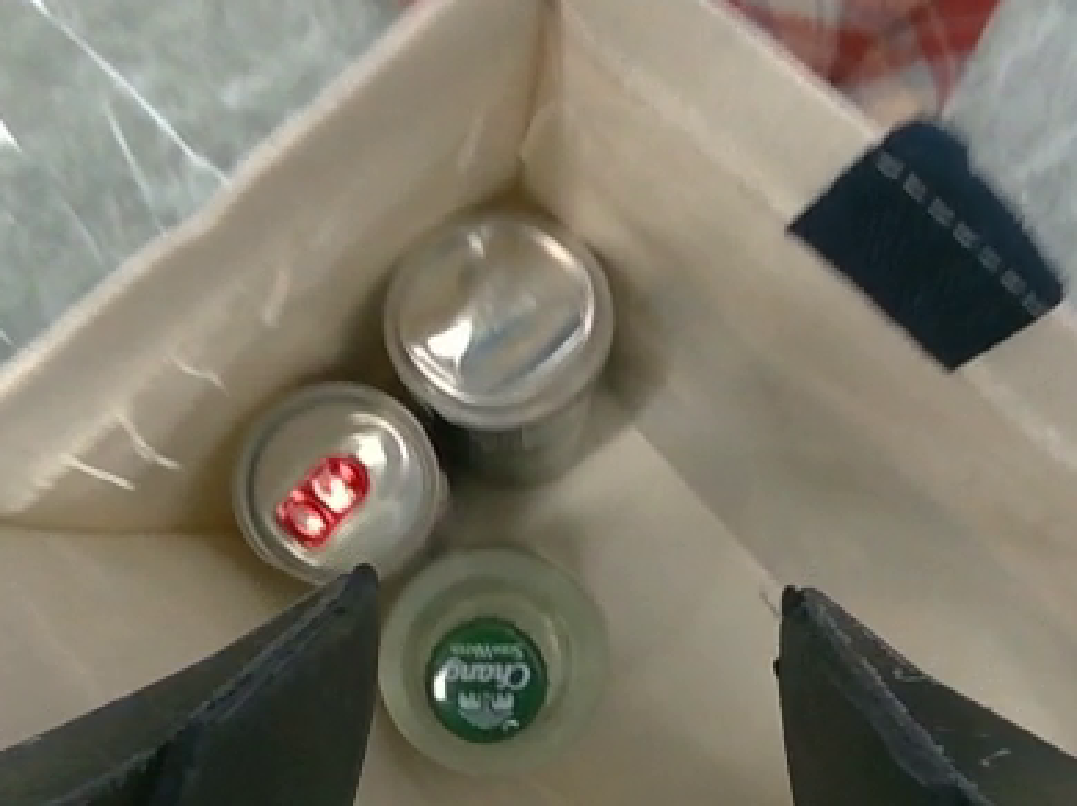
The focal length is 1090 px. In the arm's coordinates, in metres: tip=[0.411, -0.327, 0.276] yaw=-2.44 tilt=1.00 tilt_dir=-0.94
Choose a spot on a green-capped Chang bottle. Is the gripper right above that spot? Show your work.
Green-capped Chang bottle: pixel (492, 650)
Where the gripper would land: (543, 603)
Offset right in the picture ≈ -0.013 m
Offset up in the picture ≈ -0.010 m
Picture right, in the arm's axes = (cos(yaw), sin(yaw)) = (cos(-2.44), sin(-2.44)) = (-0.764, -0.645)
Picture up, in the arm's axes = (-sin(yaw), cos(yaw)) = (0.645, -0.764)
Move = offset right × picture right + offset up × picture up = -0.013 × (-0.764, -0.645) + (-0.010) × (0.645, -0.764) = (0.003, 0.016) m
Goal = tip + move = (0.411, -0.327) + (0.003, 0.016) = (0.414, -0.311) m
Length of the move = √(0.003² + 0.016²) = 0.016 m
Lined up (within 0.02 m)? 0.016 < 0.02, so yes
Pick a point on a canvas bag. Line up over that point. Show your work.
Canvas bag: pixel (1031, 512)
Where the gripper would land: (543, 603)
Offset right in the picture ≈ 0.099 m
Offset up in the picture ≈ 0.020 m
Picture right, in the arm's axes = (cos(yaw), sin(yaw)) = (cos(-2.44), sin(-2.44)) = (-0.764, -0.645)
Picture up, in the arm's axes = (-sin(yaw), cos(yaw)) = (0.645, -0.764)
Move = offset right × picture right + offset up × picture up = 0.099 × (-0.764, -0.645) + 0.020 × (0.645, -0.764) = (-0.063, -0.079) m
Goal = tip + move = (0.411, -0.327) + (-0.063, -0.079) = (0.348, -0.406) m
Length of the move = √((-0.063)² + (-0.079)²) = 0.101 m
Lined up already (within 0.02 m)? 0.101 ≥ 0.02, so no
